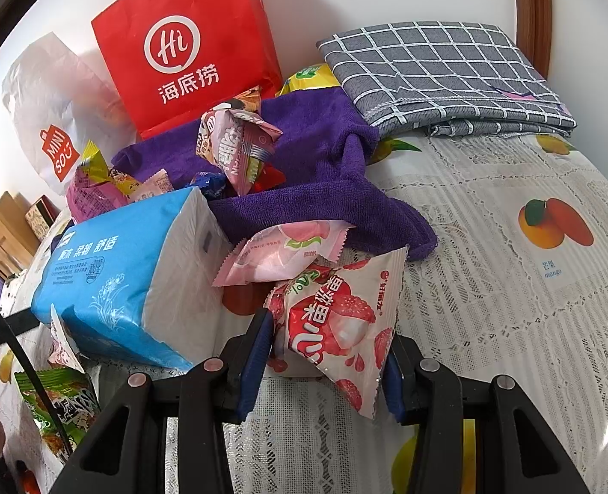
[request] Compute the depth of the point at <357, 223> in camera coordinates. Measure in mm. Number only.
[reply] 139
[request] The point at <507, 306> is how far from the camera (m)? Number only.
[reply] 0.105
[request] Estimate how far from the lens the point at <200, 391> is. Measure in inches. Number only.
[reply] 2.6
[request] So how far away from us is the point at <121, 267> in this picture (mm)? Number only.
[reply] 101
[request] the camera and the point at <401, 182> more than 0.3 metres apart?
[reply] no
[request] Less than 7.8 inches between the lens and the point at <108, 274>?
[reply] yes
